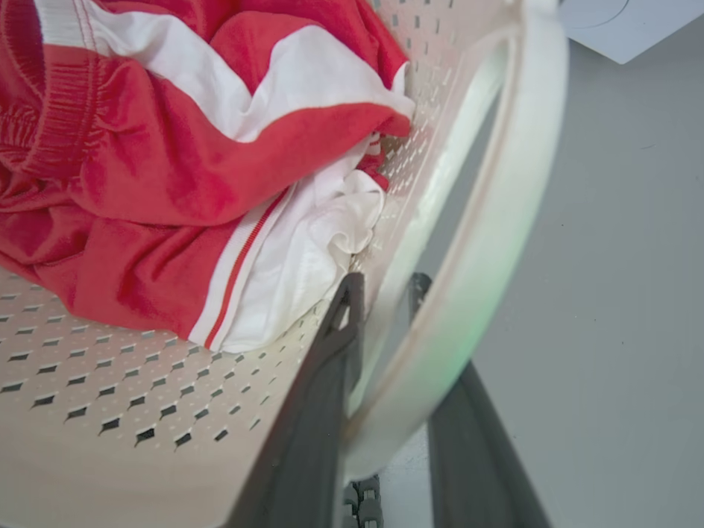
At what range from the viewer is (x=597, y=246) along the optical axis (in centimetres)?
42.4

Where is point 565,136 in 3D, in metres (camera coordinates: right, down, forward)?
(0.256, -0.154, 0.417)

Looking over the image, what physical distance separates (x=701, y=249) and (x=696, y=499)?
0.31 m

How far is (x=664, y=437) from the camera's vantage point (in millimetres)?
431

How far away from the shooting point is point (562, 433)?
433mm

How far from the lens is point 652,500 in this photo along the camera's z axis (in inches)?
16.10

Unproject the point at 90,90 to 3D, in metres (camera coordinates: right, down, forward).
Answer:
(-0.115, -0.076, 0.163)

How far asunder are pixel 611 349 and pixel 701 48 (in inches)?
15.93

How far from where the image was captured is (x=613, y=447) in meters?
0.43

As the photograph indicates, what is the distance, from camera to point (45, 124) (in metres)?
0.16

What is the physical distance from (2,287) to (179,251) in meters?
0.10

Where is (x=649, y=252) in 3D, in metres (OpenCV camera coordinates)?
(0.371, -0.015, 0.425)

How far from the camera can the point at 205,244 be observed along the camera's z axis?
0.602 ft

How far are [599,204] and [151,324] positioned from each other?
0.48 metres

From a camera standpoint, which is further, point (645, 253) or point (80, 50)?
point (645, 253)

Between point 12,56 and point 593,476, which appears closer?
point 12,56

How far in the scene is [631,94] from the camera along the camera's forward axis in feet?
1.37

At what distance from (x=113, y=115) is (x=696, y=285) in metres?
0.61

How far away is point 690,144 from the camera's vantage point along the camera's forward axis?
41.9 cm

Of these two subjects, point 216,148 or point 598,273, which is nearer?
point 216,148

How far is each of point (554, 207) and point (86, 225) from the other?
445 millimetres
